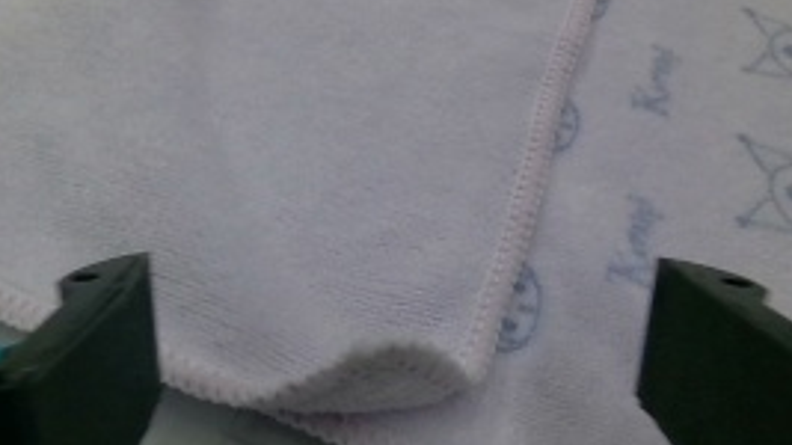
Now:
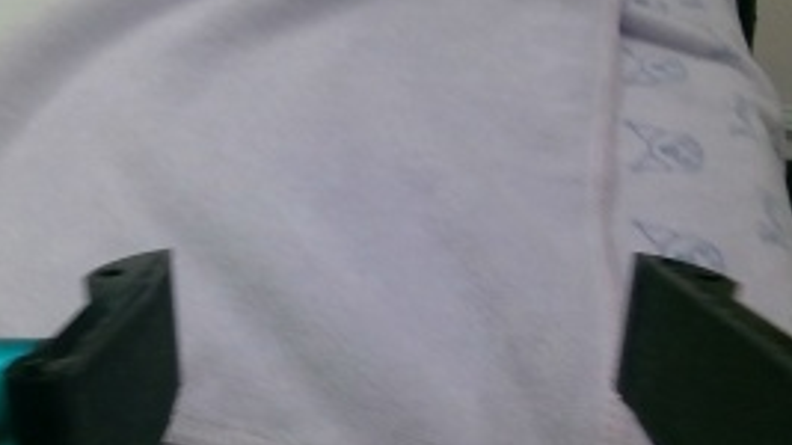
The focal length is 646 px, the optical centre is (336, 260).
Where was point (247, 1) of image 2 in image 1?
out of view
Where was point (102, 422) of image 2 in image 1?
on the gripper
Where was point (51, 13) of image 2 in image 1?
out of view
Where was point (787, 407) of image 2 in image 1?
on the gripper
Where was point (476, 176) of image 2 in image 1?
out of view
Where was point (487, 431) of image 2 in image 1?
out of view
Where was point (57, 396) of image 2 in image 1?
on the gripper
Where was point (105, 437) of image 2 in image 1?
on the gripper
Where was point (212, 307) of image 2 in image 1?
hidden
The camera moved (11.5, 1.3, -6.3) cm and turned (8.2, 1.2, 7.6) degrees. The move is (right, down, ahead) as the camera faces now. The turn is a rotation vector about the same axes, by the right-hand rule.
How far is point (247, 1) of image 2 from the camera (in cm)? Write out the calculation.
In image 1: out of view, so can't triangulate
Estimated depth ~ 30.1 cm
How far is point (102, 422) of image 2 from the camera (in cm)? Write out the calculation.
In image 1: it moves with the camera, so can't triangulate
Estimated depth ~ 7.5 cm
